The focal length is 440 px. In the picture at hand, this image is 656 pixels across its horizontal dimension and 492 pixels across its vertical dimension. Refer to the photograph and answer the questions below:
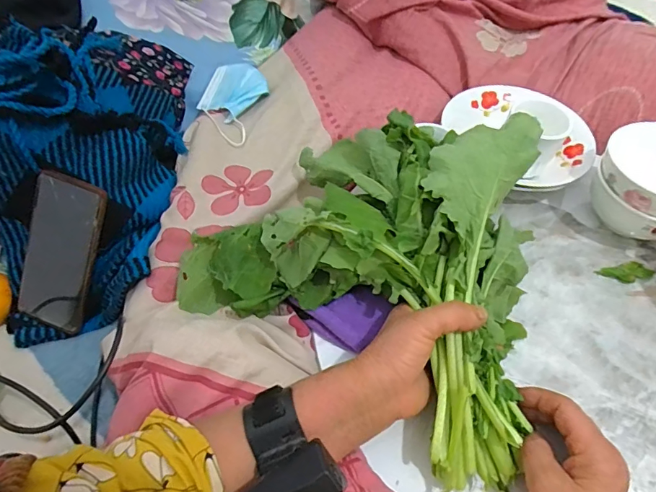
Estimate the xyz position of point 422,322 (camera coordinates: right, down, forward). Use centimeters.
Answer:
(6.8, 5.5, 31.5)

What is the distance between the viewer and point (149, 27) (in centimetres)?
58.8

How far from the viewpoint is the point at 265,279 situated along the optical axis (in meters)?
0.381

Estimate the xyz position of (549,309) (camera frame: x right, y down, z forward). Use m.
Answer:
(0.215, 0.061, 0.425)

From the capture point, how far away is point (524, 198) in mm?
517

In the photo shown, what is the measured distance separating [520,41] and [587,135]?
190mm

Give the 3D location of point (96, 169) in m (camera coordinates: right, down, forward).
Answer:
(-0.239, -0.078, 0.450)

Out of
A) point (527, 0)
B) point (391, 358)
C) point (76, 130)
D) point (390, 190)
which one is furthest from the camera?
point (527, 0)

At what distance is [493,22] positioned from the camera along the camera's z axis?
2.142 ft

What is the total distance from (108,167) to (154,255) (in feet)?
0.353

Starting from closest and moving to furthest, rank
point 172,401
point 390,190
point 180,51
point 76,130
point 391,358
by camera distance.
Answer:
point 391,358
point 172,401
point 390,190
point 76,130
point 180,51

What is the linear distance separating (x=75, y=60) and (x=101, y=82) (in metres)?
0.033

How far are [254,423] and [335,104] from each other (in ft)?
1.313

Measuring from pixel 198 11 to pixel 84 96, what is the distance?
28.1 cm

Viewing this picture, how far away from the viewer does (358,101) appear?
21.83 inches

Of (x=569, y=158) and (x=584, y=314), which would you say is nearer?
(x=584, y=314)

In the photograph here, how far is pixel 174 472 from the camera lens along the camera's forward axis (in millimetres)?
270

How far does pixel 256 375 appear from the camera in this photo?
0.350 meters

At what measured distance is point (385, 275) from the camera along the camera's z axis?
1.186 feet

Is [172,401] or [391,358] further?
[172,401]

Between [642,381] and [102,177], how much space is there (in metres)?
0.550

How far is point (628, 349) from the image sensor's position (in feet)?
1.334
